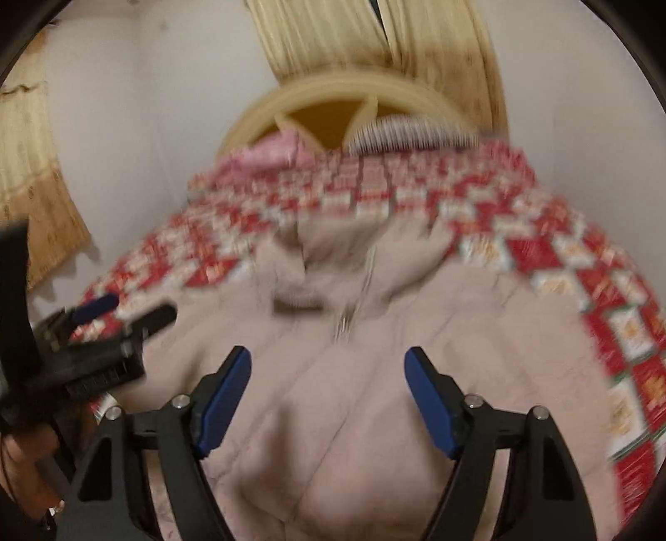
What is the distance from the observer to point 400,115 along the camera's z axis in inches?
47.98

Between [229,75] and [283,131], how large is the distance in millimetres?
639

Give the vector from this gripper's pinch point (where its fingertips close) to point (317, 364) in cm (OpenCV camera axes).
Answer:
(-0.8, 3.4, 8.7)

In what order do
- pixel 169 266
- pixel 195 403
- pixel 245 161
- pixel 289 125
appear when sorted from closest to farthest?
pixel 195 403 → pixel 169 266 → pixel 245 161 → pixel 289 125

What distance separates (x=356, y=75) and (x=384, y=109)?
0.893 feet

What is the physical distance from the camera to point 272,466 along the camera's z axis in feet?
0.445

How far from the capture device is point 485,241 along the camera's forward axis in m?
0.354

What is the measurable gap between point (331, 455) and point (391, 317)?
0.150 m

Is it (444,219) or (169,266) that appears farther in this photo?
(169,266)

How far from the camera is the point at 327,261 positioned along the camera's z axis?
1.130 feet

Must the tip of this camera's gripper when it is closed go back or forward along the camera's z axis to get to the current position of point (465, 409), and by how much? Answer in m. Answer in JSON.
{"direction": "back", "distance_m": 0.064}

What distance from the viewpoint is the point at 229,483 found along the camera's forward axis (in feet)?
0.399

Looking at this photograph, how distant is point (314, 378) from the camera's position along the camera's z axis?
0.655ft

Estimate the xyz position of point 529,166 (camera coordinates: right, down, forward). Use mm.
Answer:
(1129, -651, 968)

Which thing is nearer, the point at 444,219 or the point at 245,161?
the point at 444,219

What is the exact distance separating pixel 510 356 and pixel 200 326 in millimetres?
321

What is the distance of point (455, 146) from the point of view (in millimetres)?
974

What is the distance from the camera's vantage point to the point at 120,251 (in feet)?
4.579

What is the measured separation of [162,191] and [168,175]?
0.505 ft

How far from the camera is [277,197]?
0.772 meters

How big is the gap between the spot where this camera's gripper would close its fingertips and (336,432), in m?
0.069

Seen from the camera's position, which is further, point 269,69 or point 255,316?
point 269,69

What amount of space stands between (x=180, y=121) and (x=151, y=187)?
23.22 inches

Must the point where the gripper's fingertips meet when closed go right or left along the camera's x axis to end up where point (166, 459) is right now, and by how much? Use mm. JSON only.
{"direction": "left", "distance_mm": 44}

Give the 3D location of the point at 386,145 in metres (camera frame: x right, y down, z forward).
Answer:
(0.288, -0.653, 1.056)

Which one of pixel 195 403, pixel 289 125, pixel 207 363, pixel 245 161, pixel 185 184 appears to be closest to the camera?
pixel 195 403

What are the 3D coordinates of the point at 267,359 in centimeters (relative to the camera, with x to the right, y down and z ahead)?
(-5.4, 7.1, 22.8)
